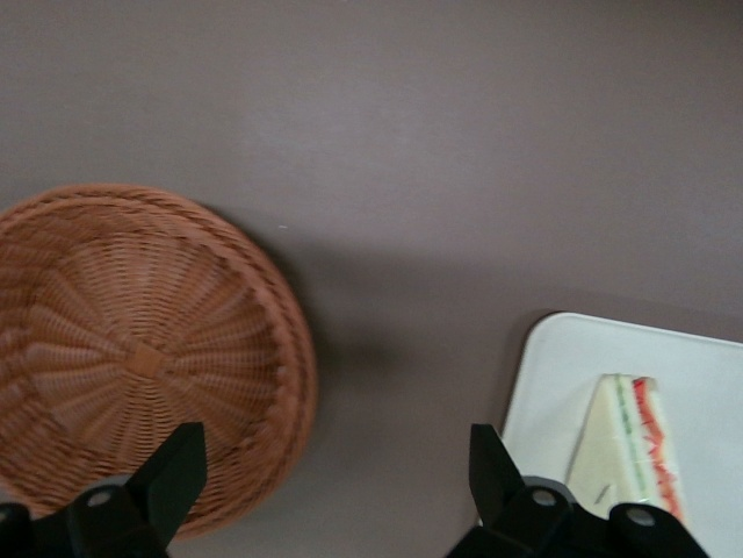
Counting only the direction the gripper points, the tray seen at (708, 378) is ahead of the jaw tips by 9 in.
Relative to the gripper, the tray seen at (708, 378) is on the right.
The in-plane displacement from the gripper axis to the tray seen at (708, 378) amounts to 13 in right and 3 in down.
